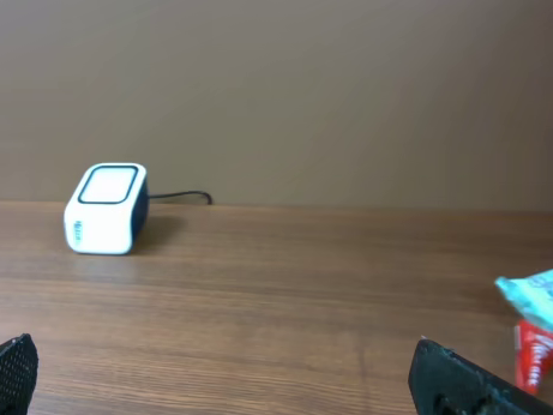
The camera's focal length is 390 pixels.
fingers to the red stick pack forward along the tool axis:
0.170 metres
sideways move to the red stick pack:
right 0.258 metres
